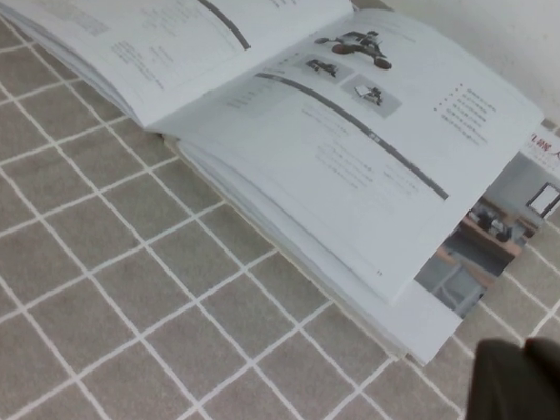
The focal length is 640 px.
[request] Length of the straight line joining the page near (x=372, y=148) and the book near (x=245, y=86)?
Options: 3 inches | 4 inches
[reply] 4 inches
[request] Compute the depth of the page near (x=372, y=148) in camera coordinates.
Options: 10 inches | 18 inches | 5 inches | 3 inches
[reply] 18 inches
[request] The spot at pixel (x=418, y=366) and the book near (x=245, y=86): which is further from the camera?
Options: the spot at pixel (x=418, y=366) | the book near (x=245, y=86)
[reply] the book near (x=245, y=86)
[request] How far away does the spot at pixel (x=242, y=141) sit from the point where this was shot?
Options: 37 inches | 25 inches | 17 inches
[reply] 17 inches
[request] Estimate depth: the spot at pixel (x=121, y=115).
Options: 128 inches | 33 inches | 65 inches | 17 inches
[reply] 17 inches
